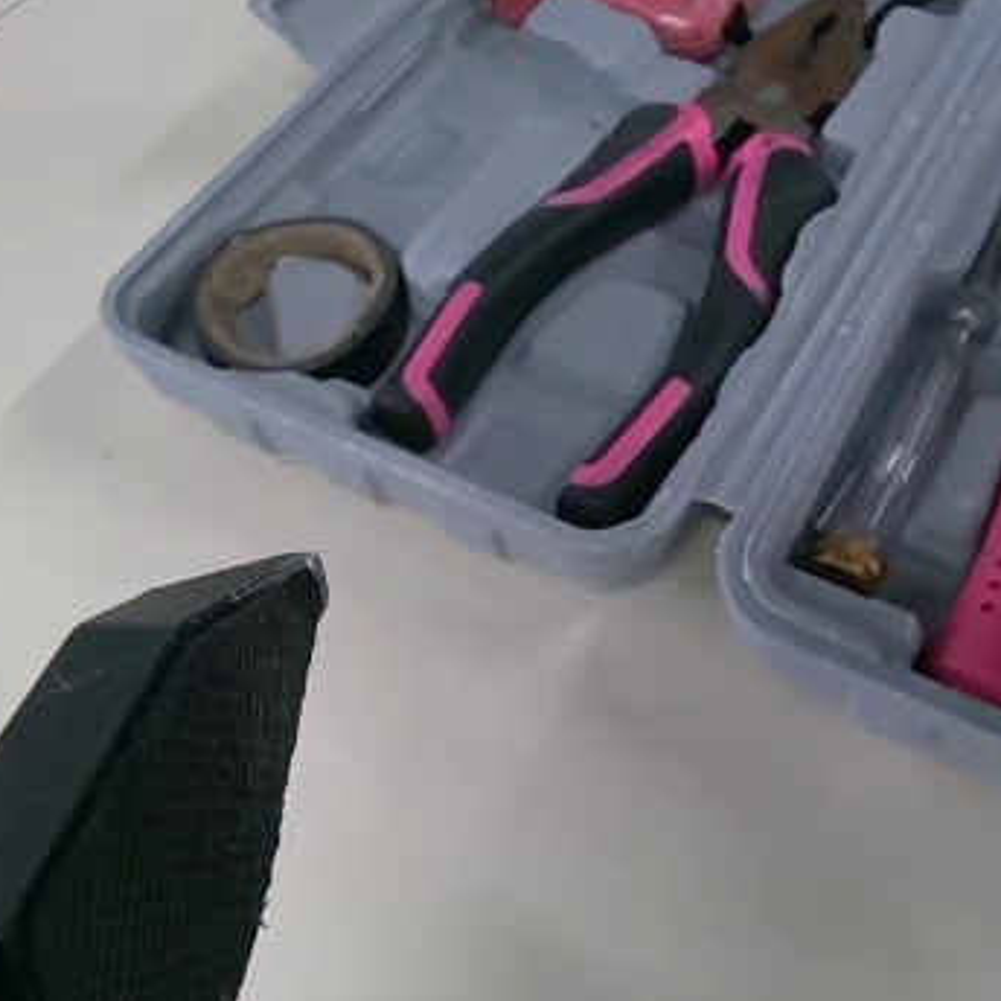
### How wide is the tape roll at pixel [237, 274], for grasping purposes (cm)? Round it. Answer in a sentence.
Side to side, the width of the tape roll at pixel [237, 274] is about 4 centimeters.

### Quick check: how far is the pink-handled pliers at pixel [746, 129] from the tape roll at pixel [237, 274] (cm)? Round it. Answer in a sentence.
The 3D distance between the pink-handled pliers at pixel [746, 129] and the tape roll at pixel [237, 274] comes to 11 centimeters.

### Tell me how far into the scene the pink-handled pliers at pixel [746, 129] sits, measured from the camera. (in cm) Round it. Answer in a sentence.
Measured from the camera, the pink-handled pliers at pixel [746, 129] is 25 centimeters away.

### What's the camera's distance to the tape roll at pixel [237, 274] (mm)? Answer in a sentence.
From where the picture was taken, the tape roll at pixel [237, 274] is about 231 millimeters away.

